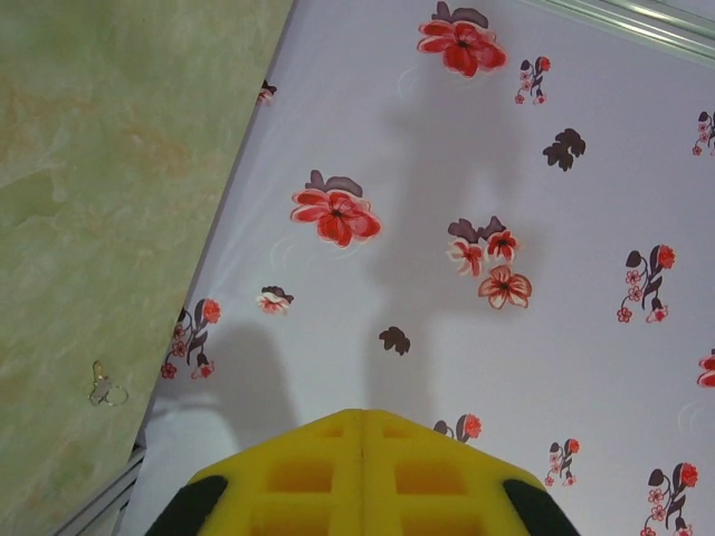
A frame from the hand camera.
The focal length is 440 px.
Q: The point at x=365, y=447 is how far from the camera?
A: 7.1cm
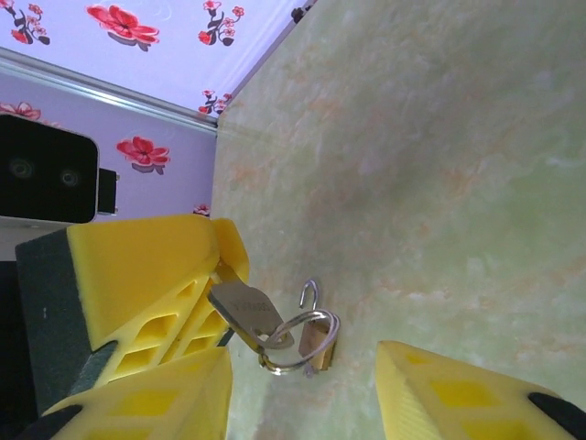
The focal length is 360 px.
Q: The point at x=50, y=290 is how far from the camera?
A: 9.4cm
